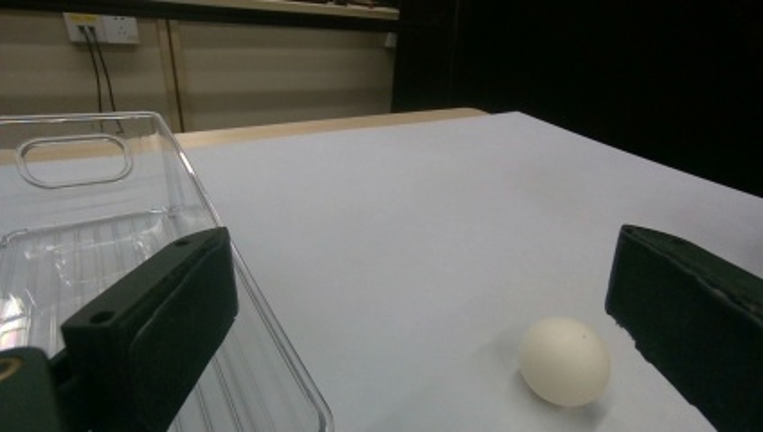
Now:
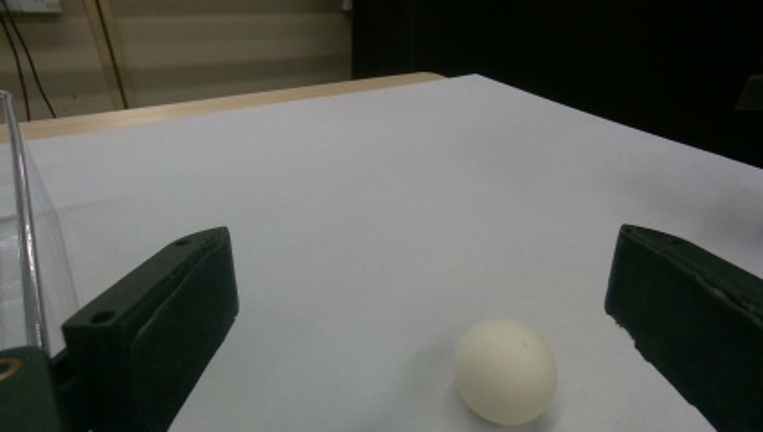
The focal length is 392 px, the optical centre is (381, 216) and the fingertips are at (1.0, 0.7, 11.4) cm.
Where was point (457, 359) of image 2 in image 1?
[523, 349]
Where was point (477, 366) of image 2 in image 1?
[543, 352]
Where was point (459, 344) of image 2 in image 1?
[523, 338]
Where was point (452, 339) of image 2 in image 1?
[514, 336]
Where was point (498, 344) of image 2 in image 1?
[561, 336]
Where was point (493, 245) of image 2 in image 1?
[543, 262]
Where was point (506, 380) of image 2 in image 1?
[569, 364]
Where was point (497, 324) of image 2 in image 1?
[558, 321]
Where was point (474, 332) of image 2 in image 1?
[536, 327]
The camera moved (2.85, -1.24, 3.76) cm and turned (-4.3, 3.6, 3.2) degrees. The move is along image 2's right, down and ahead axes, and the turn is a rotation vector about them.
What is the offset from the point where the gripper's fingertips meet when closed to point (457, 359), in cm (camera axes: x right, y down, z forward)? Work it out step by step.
Match in image 1: (523, 349)
Lens distortion: small
Corrected for the turn = (523, 349) rotated by (4.3, -3.6, -3.2) degrees = (499, 308)
Parallax in y = 308 − 359 = -51 px
Pixels from centre = 308 − 216 = 92 px
Depth = (focal length × move down − pixels from centre × move ahead) ÷ parallax = (392 × (-1.24) − 92 × 3.76) ÷ (-51) = (-486.08 − 345.92) ÷ (-51) = -832 ÷ (-51) = 16.3 cm
Right of the camera = (x − centre x) × depth ÷ focal length = (457 − 381) × 16.3 ÷ 392 = 3.2 cm
Down from the camera = (y − centre y) × depth ÷ focal length = (359 − 216) × 16.3 ÷ 392 = 5.9 cm
From the fingertips = (right, down, depth) − fingertips = (3.2, 5.9, 16.3) − (1.0, 0.7, 11.4) = (2.2, 5.2, 4.9) cm
Between the fingers? no
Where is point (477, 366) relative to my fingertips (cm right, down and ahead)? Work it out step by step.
Match in image 1: (543, 352)
Lens distortion: small
Corrected for the turn = (543, 352) rotated by (4.3, -3.6, -3.2) degrees = (518, 309)
Parallax in y = 309 − 366 = -57 px
Pixels from centre = 309 − 216 = 93 px
Depth = (focal length × move down − pixels from centre × move ahead) ÷ parallax = (392 × (-1.24) − 93 × 3.76) ÷ (-57) = (-486.08 − 349.68) ÷ (-57) = -835.76 ÷ (-57) = 14.7 cm
Right of the camera = (x − centre x) × depth ÷ focal length = (477 − 381) × 14.7 ÷ 392 = 3.6 cm
Down from the camera = (y − centre y) × depth ÷ focal length = (366 − 216) × 14.7 ÷ 392 = 5.6 cm
From the fingertips = (right, down, depth) − fingertips = (3.6, 5.6, 14.7) − (1.0, 0.7, 11.4) = (2.6, 4.9, 3.3) cm
Between the fingers? no
